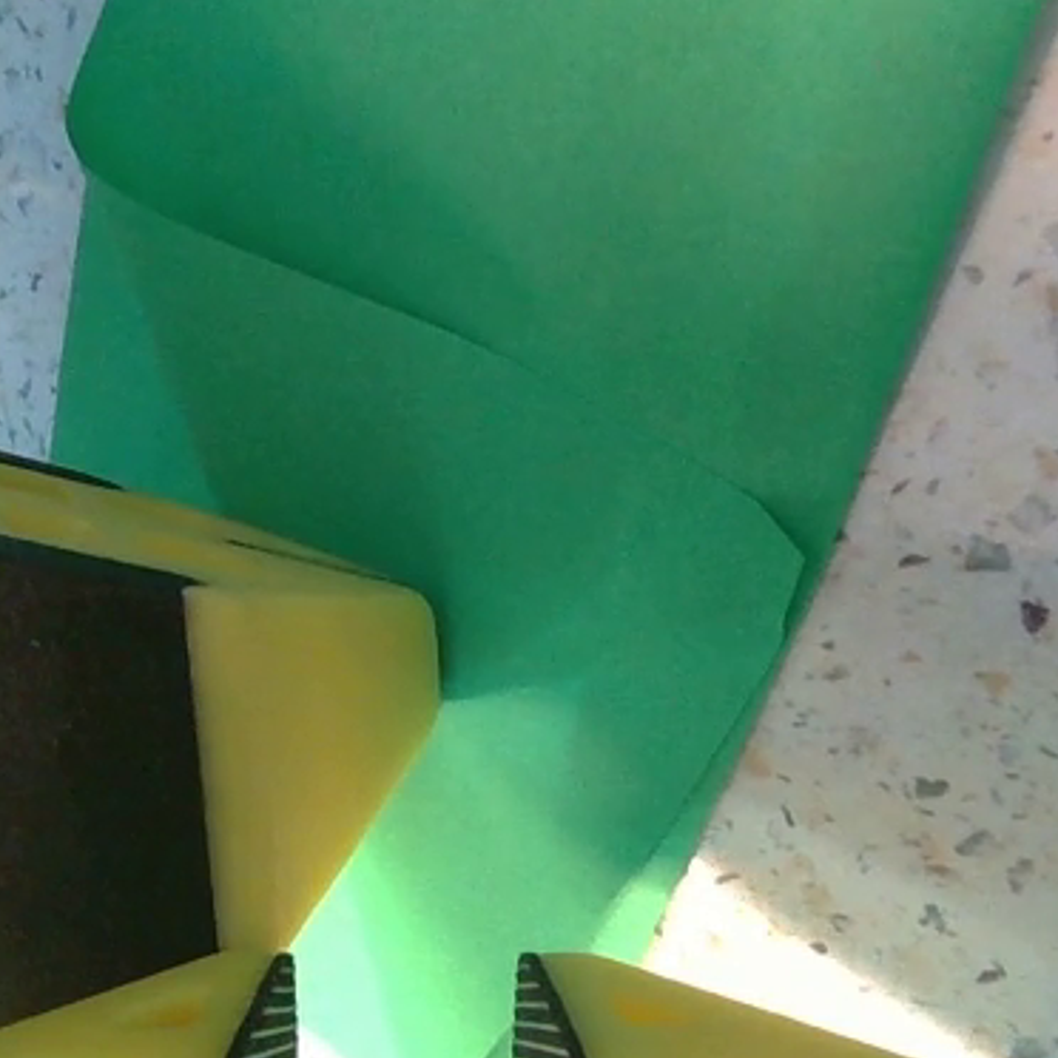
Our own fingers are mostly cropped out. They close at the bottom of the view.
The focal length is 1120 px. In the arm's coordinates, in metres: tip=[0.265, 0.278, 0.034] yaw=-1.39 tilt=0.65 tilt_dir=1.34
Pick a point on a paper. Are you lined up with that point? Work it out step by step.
Paper: at (610, 271)
Where the gripper would land if it went straight down: (551, 881)
Gap right in the picture ≈ 0.005 m
Gap up in the picture ≈ 0.060 m
Picture right, in the arm's axes = (cos(yaw), sin(yaw)) = (cos(-1.39), sin(-1.39)) = (0.180, -0.984)
Picture up, in the arm's axes = (-sin(yaw), cos(yaw)) = (0.984, 0.180)
Move = gap right × picture right + gap up × picture up = 0.005 × (0.180, -0.984) + 0.060 × (0.984, 0.180) = (0.060, 0.006) m
Goal = tip + move = (0.265, 0.278) + (0.060, 0.006) = (0.325, 0.284) m
Distance to move = √(0.060² + 0.006²) = 0.060 m
Lined up (within 0.02 m)? 0.060 ≥ 0.02, so no
